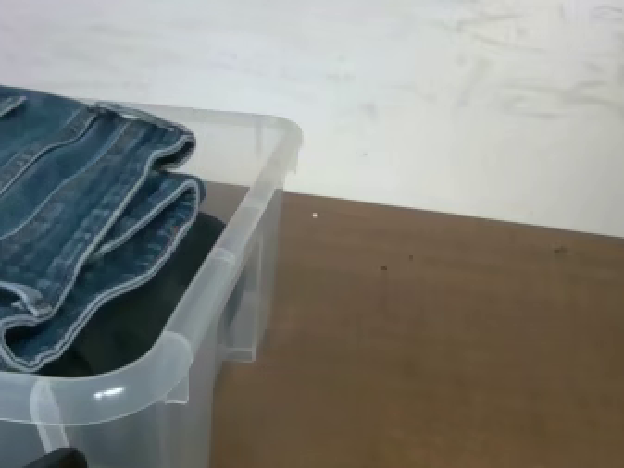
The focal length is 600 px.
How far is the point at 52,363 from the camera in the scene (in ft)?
0.79

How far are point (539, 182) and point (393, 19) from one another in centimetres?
21.3

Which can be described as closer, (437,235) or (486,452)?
(486,452)

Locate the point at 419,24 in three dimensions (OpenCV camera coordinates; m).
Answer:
(0.100, -0.192, 0.553)

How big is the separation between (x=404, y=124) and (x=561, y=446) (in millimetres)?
355

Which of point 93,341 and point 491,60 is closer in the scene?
point 93,341

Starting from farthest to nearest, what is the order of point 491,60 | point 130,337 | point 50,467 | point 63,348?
point 491,60, point 130,337, point 63,348, point 50,467

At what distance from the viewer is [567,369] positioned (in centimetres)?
39.6

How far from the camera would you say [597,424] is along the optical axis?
1.141 feet

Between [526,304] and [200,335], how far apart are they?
0.34m

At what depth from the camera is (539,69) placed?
541 mm

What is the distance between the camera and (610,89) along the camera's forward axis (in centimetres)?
53.3

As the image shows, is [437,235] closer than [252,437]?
No

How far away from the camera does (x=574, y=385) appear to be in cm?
38.0

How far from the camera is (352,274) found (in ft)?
1.65

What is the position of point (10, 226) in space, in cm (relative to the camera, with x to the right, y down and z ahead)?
(-13.3, -0.3, 28.3)

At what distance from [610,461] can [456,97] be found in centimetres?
36.3

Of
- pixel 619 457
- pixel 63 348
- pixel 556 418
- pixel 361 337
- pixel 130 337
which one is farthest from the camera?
pixel 361 337

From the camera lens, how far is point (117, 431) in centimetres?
18.7

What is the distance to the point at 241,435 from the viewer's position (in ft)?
1.10

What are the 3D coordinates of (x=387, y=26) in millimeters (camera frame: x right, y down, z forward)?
(72, -192, 561)

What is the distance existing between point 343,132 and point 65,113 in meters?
0.30

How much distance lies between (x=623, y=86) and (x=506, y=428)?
0.36 meters
